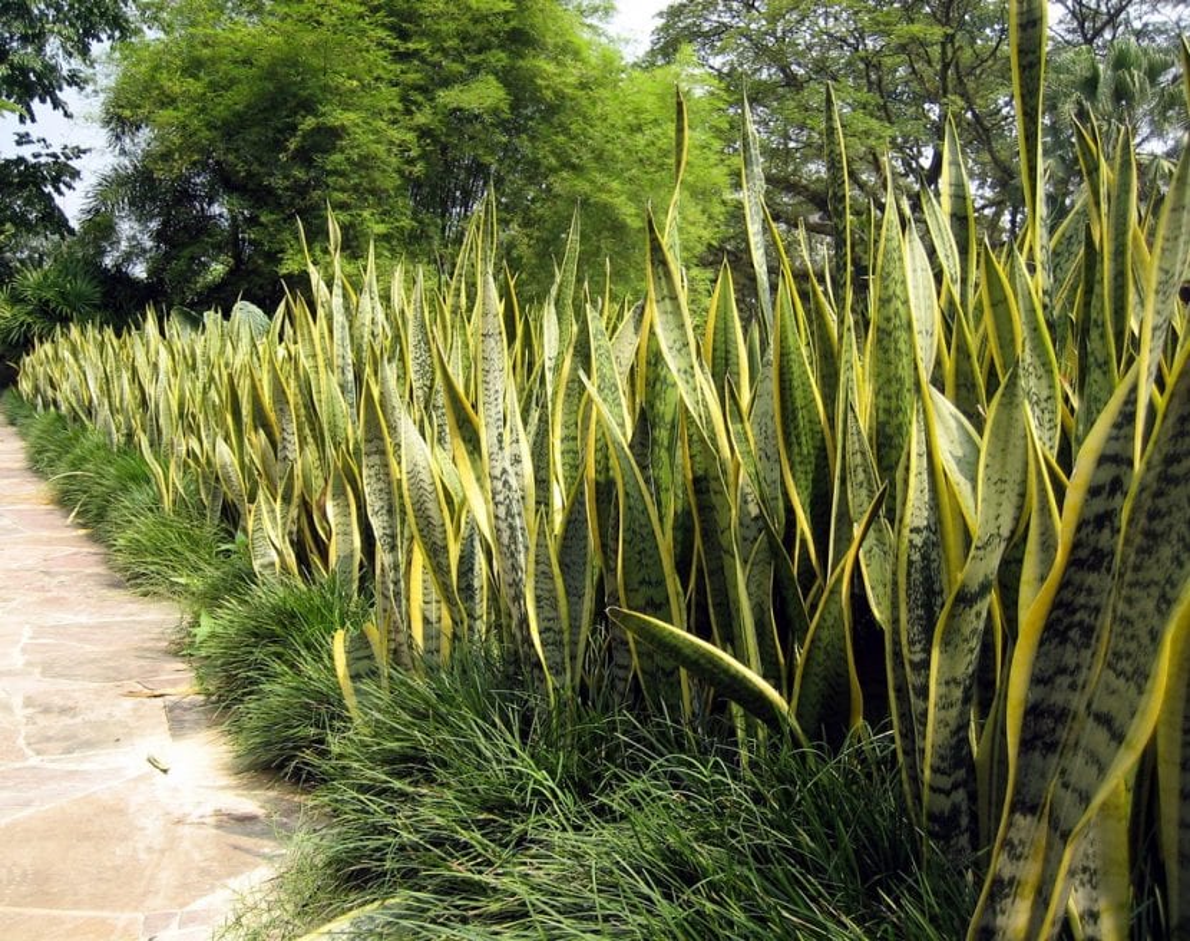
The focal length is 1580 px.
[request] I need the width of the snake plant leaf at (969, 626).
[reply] 0.06 meters
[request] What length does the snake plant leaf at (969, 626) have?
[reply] 0.60 meters
